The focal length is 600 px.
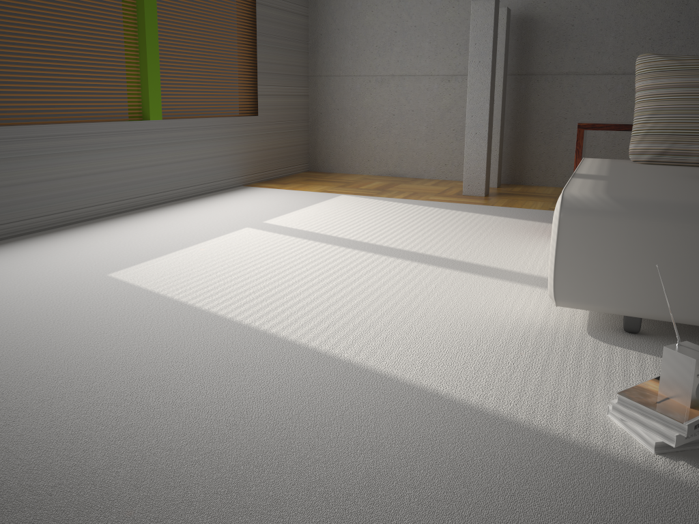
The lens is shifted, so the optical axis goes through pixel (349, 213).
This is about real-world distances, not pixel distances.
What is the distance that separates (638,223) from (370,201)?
3071 millimetres

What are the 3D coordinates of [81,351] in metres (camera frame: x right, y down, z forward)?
(-0.90, 0.46, 2.04)

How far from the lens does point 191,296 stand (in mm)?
2606

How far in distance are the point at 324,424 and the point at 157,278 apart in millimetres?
1533

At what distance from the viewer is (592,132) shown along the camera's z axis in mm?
5775

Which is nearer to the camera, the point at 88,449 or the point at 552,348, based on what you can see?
the point at 88,449

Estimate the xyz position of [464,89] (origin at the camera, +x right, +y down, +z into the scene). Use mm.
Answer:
(1181, -1274, 6195)

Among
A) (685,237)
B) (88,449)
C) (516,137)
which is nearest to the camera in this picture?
(88,449)

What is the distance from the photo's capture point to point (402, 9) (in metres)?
6.31

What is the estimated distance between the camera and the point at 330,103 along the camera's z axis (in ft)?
22.4

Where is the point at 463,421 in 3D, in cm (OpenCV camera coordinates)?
(30, 56, 161)

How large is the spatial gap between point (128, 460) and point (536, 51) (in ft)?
17.9

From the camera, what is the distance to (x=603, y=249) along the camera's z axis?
7.03 ft

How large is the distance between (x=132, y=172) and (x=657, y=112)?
350cm

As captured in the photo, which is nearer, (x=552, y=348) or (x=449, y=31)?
(x=552, y=348)

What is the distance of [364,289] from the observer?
272 cm

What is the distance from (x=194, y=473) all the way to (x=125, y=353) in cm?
77

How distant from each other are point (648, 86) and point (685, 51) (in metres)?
2.55

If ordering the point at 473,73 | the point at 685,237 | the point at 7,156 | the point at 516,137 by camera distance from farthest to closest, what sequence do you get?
1. the point at 516,137
2. the point at 473,73
3. the point at 7,156
4. the point at 685,237

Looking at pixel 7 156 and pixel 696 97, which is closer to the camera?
pixel 696 97

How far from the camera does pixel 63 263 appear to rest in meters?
3.10

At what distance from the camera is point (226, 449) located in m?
1.48

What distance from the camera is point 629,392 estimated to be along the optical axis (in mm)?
1583
